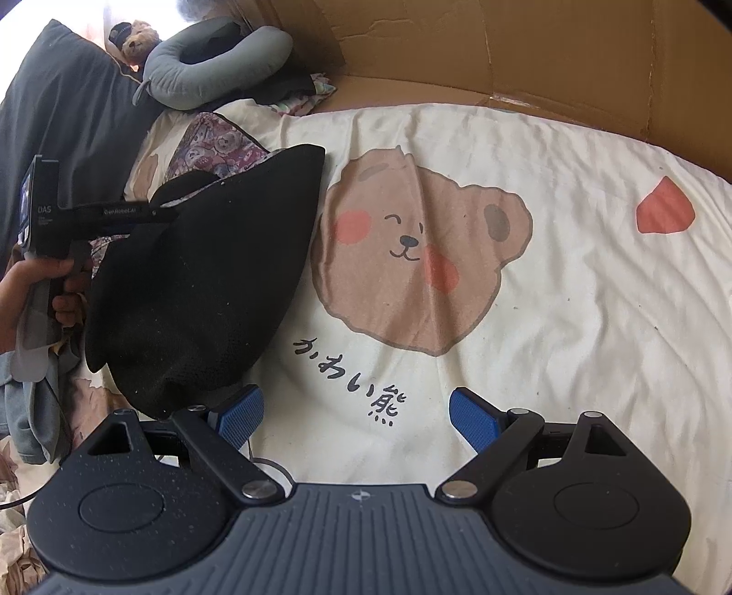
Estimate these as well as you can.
What's the range from the camera to the surface at [247, 265]? Give it in centimeters.
Answer: 27.4 cm
If you stretched a string from the surface at [247, 265] straight to the surface at [641, 218], how long would it be? Give it in centimeters.
Answer: 33.8 cm
the depth at the surface at [641, 218]? Give it in centimeters.
Answer: 20.6 cm
What is the depth value of the surface at [113, 194]? Give it in centimeters.
Answer: 50.9 cm
Where along the depth axis is the surface at [434, 421], counting from the camera? Give it in centimeters.
Answer: 20.2 cm
farther from camera: the surface at [422, 173] than the surface at [481, 208]?
Answer: yes
